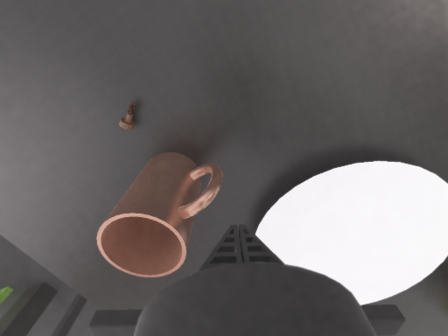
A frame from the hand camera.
What lateral offset separates the mug from the gripper's fingertips?
A) right: 0.054 meters
B) left: 0.054 meters
B

For the bolt, what's the left/right correction for the gripper?
A) right: 0.100 meters
B) left: 0.100 meters
B

State the distance between the gripper fingertips and the plate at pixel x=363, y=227.
A) 0.235 meters
B) 0.119 meters
C) 0.060 meters
A

distance left right from fingers to the spot at pixel x=98, y=217?
A) right: 0.172 meters
B) left: 0.172 meters
B

Estimate how far the spot at pixel x=313, y=65 sits to the left or right of the gripper tips.
A) left: 0.076 meters
B) right: 0.076 meters
B

Do we move right or left to line up with the spot at pixel x=243, y=163?
A) right
B) left
A

Work out how far the mug is from the camera's viewpoint.
A) 0.087 meters
B) 0.169 meters
B

How much more must the gripper move forward for its fingers to be level with the bolt?
A) 0.123 meters
B) 0.184 meters
C) 0.276 meters
A

